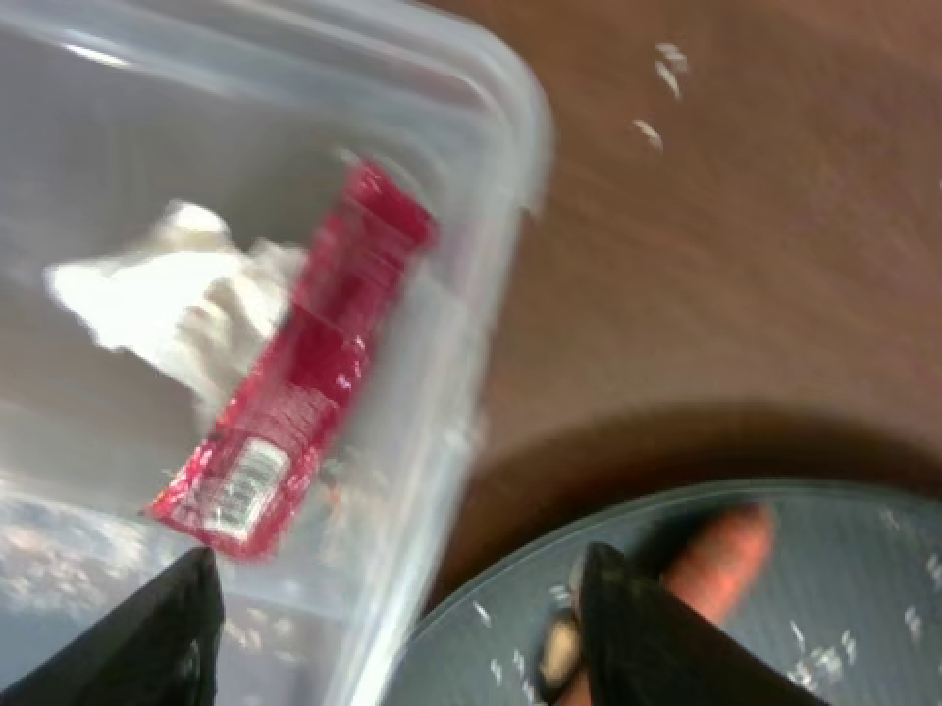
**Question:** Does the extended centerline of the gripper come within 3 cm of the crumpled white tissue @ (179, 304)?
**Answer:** no

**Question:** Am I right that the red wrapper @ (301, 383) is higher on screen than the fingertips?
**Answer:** Yes.

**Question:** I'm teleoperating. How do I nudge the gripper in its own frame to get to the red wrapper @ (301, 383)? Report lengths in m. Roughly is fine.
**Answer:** It's 0.03 m to the left, 0.03 m down and 0.12 m forward.

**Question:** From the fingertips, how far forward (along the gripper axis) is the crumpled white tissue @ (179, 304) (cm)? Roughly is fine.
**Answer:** Roughly 13 cm ahead of the tips.

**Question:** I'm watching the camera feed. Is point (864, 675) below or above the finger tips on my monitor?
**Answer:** Point (864, 675) appears below the finger tips in the picture.

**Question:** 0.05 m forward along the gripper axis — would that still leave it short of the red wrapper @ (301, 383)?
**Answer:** yes

